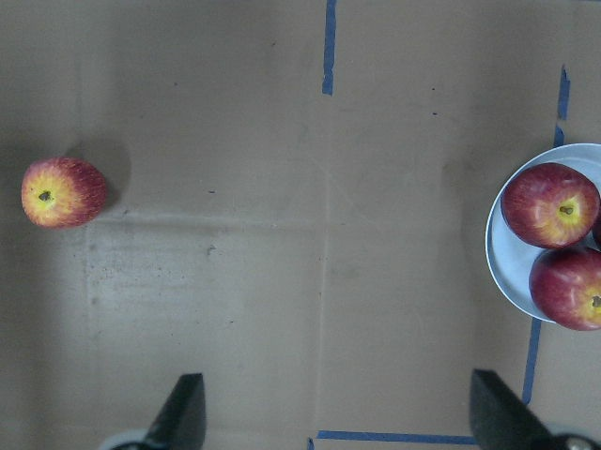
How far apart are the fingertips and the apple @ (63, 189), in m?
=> ~0.339 meters
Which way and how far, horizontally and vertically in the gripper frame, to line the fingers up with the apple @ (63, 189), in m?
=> 0.229 meters to the left and 0.068 meters up
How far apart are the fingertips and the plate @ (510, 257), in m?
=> ~0.359 meters
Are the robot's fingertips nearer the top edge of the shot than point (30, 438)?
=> yes
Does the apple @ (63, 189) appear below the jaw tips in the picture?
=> no
